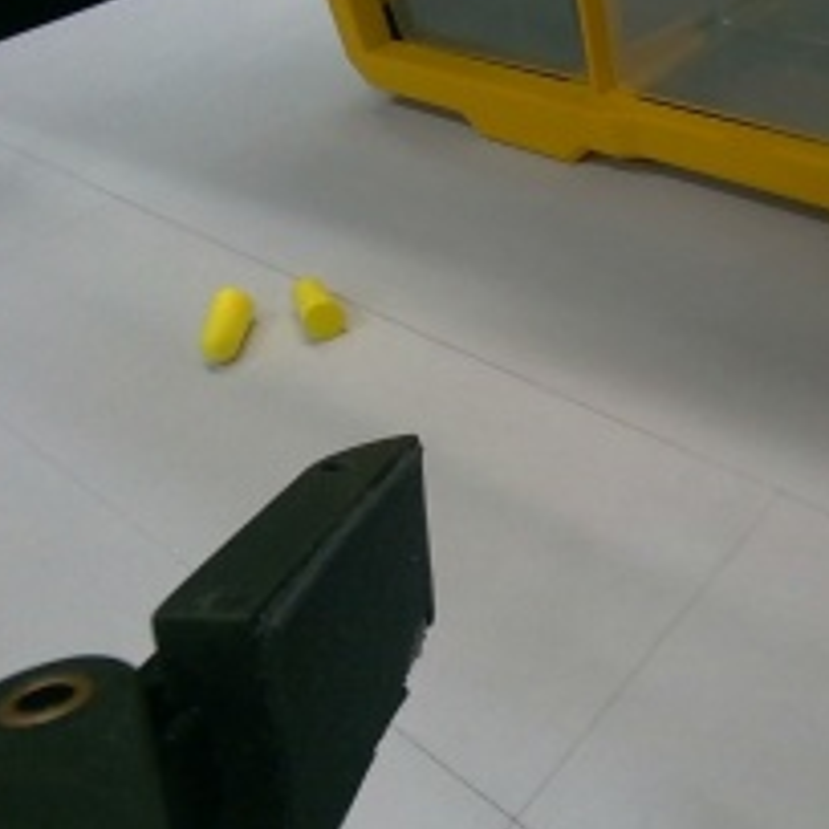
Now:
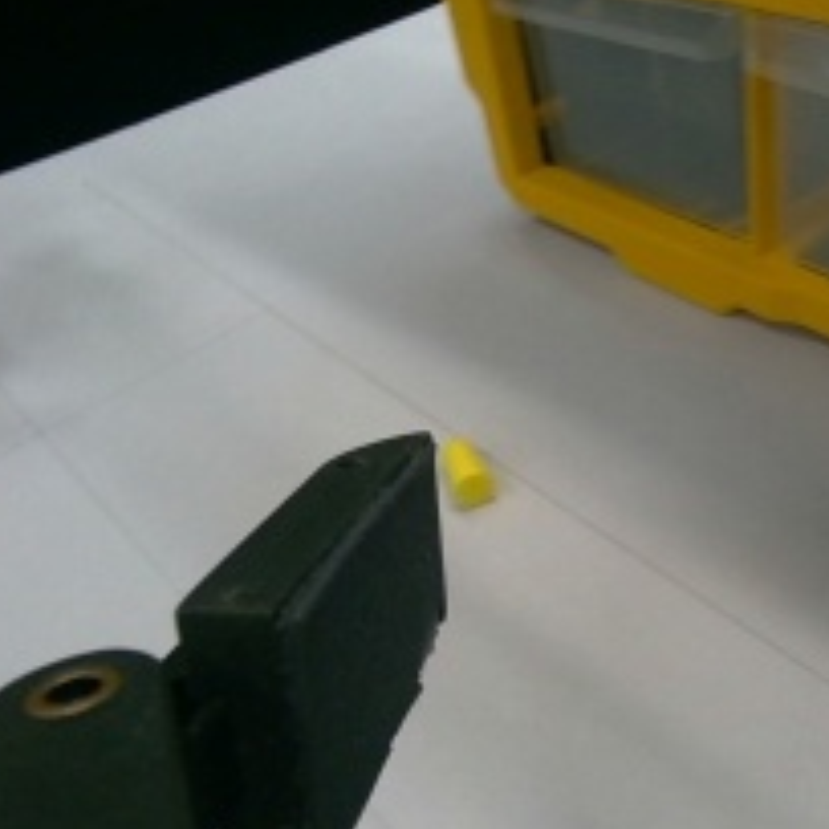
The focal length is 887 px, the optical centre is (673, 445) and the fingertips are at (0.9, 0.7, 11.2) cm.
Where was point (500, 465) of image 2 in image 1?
[352, 303]
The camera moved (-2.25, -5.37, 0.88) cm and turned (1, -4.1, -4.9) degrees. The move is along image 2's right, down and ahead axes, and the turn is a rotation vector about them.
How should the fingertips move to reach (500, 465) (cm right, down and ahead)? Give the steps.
Match in image 1: (352, 303)
Lens distortion: small
With the camera's turn undone = (352, 303) rotated by (-1, 4.1, 4.9) degrees = (435, 298)
Disparity in y = 298 - 465 = -167 px
Pixels from centre = 298 - 445 = -147 px
Depth = (focal length * move down - pixels from centre * move ahead) / disparity = (887 * (-5.37) - (-147) * 0.88) / (-167) = (-4763.19 - (-129.36)) / (-167) = -4633.83 / (-167) = 27.7 cm
Right of the camera = (x - centre x) * depth / focal length = (500 - 673) * 27.7 / 887 = -5.4 cm
Down from the camera = (y - centre y) * depth / focal length = (465 - 445) * 27.7 / 887 = 0.6 cm
Offset = (right, down, depth) - fingertips = (-5.4, 0.6, 27.7) - (0.9, 0.7, 11.2) = (-6.3, -0.1, 16.5) cm
If I closed now, would that point be between the fingertips? no
